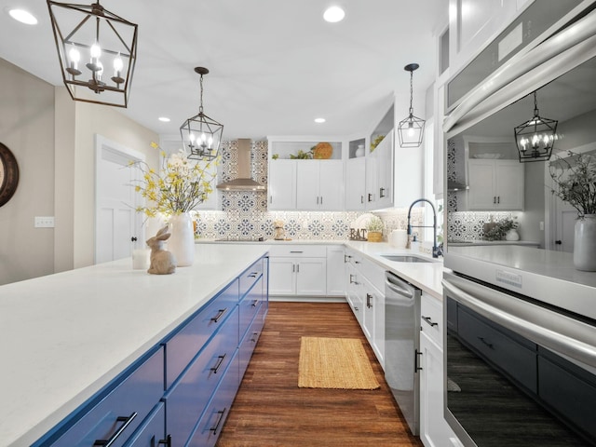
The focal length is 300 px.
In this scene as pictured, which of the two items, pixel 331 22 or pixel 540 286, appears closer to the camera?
pixel 540 286

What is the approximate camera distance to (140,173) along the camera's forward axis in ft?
15.1

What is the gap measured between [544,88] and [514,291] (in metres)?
0.48

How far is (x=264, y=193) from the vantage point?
17.2 ft

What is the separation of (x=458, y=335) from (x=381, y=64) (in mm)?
2470

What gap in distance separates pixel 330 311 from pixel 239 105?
9.61 feet

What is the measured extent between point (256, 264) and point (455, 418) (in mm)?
1934

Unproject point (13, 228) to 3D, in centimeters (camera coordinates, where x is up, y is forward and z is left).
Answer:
(-5, 312, 301)

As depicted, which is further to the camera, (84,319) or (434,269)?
(434,269)

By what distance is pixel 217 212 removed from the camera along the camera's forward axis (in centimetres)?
526

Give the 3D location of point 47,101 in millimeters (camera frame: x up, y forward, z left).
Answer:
(1329, 3207, 2714)

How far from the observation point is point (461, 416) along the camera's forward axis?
3.23ft

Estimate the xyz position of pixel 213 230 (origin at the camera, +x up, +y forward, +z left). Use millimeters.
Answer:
(-125, 5285, 1508)

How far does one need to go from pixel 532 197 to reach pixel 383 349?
74.1 inches

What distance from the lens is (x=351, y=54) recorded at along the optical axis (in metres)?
2.52

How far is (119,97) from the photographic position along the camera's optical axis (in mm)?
3518

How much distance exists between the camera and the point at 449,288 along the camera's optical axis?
3.49 feet

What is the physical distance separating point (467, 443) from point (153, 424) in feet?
3.15

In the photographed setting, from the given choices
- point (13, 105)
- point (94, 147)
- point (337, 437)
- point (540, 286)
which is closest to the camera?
point (540, 286)

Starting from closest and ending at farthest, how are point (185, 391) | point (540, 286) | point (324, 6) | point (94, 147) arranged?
1. point (540, 286)
2. point (185, 391)
3. point (324, 6)
4. point (94, 147)

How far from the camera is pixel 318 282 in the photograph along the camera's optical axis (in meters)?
4.47

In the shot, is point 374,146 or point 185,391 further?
point 374,146

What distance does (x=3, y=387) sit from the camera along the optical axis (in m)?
0.53
